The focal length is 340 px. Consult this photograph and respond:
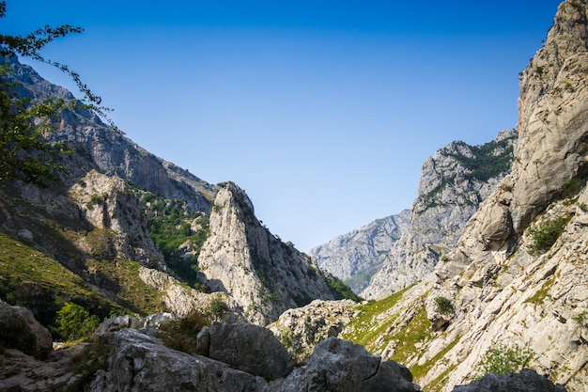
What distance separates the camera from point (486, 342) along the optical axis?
35688 mm

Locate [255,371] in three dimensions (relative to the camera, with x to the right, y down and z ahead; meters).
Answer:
(-1.45, 6.55, 12.84)

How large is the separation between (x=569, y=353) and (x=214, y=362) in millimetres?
28617

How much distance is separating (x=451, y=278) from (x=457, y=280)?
13.3 ft

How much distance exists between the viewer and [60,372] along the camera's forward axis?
504 inches

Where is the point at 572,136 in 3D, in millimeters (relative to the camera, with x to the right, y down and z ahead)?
(35531, -7550, 43938)

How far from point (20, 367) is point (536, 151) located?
5748 cm

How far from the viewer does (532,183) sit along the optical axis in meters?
47.2

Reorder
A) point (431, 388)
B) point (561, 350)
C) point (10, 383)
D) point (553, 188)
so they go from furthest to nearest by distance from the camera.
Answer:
point (553, 188), point (431, 388), point (561, 350), point (10, 383)

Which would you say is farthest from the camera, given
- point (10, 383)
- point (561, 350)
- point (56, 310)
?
point (56, 310)

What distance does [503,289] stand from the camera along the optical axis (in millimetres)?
43531

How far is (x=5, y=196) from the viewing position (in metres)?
16.2

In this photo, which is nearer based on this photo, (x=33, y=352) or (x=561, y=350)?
(x=33, y=352)

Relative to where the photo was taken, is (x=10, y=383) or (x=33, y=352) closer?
(x=10, y=383)

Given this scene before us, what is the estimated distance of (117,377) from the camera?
429 inches

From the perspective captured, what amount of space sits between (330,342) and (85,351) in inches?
404

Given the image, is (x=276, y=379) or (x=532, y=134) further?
(x=532, y=134)

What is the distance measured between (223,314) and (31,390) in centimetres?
1673

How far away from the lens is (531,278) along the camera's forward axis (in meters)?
38.2

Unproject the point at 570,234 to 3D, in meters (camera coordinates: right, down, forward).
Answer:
(30.15, 4.20, 37.53)

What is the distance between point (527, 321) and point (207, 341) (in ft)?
105

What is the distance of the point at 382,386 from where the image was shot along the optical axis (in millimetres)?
12109

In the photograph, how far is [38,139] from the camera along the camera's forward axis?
17.5 metres
